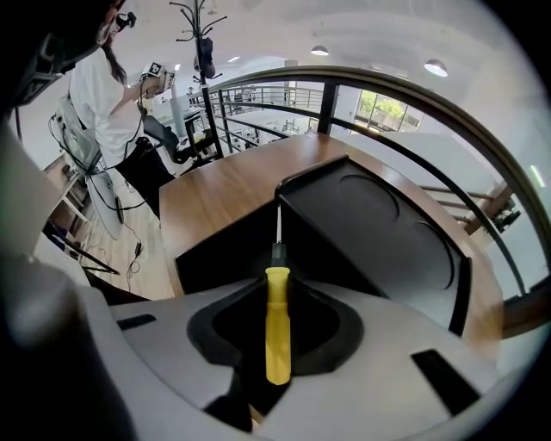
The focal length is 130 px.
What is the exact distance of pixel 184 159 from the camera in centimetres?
124.0

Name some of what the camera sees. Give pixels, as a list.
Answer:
- screwdriver (278, 324)
- dark curved railing (405, 94)

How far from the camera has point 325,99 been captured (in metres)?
0.468

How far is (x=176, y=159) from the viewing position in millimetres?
1203

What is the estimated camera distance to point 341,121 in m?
0.496
